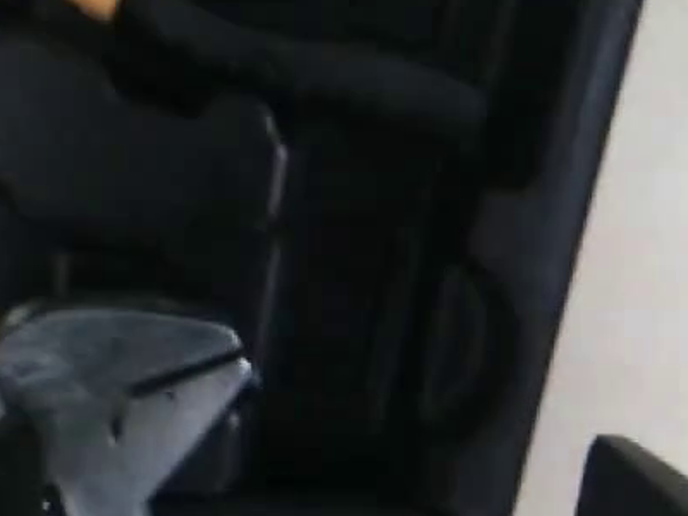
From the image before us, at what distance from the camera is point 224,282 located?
0.475 feet

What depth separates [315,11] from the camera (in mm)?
141

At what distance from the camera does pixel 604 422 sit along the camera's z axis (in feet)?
0.677

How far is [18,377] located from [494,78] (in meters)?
0.094

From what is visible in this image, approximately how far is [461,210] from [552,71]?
2.8 cm

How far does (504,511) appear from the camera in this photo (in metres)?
0.165

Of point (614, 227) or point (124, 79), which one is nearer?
point (124, 79)

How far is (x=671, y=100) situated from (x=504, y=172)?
2.34 inches

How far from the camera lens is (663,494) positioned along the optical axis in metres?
0.099

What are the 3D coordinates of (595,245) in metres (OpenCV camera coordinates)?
(0.056, -0.003, 0.194)

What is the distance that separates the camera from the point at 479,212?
0.155m

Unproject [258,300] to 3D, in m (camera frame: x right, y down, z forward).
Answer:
(-0.015, 0.007, 0.148)

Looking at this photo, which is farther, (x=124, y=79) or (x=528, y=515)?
(x=528, y=515)

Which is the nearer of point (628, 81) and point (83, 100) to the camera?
point (83, 100)

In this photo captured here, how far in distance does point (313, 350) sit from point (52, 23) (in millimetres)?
75

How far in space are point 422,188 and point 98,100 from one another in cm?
6.1

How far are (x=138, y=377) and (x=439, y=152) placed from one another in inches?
2.62

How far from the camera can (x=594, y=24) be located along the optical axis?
0.480ft

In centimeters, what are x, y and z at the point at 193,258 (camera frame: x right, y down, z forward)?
(-2.5, 0.0, 14.2)

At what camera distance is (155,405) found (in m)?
0.137

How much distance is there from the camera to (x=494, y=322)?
6.19 inches
